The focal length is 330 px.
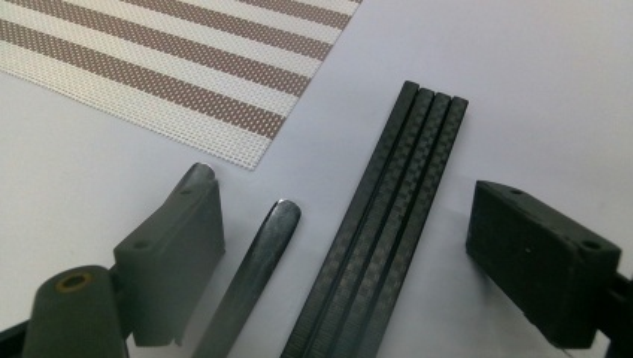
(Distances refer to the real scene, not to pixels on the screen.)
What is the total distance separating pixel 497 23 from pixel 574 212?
9.6cm

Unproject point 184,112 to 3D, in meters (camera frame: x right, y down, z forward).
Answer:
(-0.052, -0.026, 0.127)

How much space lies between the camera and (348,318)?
0.087m

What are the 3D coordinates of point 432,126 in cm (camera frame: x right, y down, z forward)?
(4.2, -1.9, 11.6)

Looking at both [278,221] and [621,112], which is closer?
[278,221]

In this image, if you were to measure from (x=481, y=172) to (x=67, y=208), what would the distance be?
5.60 inches

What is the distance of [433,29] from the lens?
150 mm

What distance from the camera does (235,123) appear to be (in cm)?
12.5

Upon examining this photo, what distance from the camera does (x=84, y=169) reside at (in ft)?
0.380

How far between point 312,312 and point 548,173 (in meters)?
0.094

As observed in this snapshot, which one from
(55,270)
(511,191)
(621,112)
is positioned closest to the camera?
(511,191)

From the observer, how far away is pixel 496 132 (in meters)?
0.122

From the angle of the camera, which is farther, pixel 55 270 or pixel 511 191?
pixel 55 270

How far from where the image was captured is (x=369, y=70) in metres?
0.137

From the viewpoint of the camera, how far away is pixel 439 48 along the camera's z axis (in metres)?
0.144

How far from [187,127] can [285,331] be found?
0.268 ft

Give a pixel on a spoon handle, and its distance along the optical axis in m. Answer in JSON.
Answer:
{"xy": [262, 258], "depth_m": 0.097}

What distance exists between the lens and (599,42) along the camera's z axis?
14.5 centimetres
